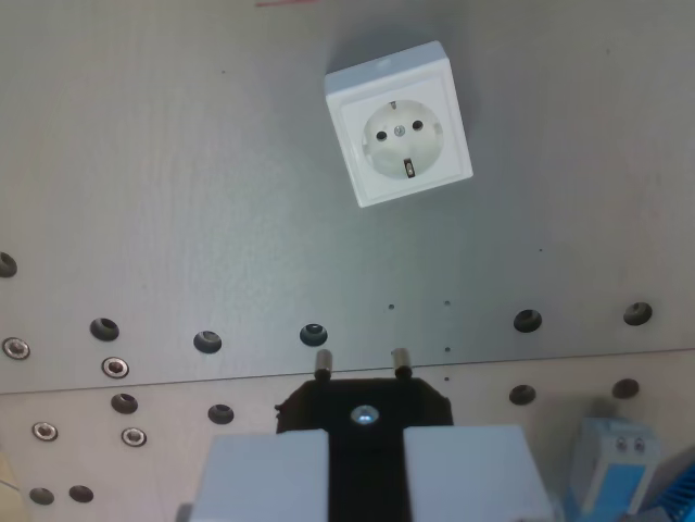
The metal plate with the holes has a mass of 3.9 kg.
Estimate the true distance between the point near column 163, row 185 and pixel column 48, row 189. Round it.
Taking depth into account, the point near column 163, row 185 and pixel column 48, row 189 are 0.07 metres apart.
How far does the camera sit from the white socket near column 400, row 122? Round it.
The estimated depth of the white socket near column 400, row 122 from the camera is 0.34 metres.
What's the distance from my viewpoint to the point near column 163, row 185? Round it.
Along the camera's viewing axis, the point near column 163, row 185 is 0.39 metres out.
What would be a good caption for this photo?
A white power socket sits on a metal surface in front of a two-pronged robot tool.
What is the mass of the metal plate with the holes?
3.9 kg
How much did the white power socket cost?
Can't tell from the photo.
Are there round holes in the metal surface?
Yes, several.
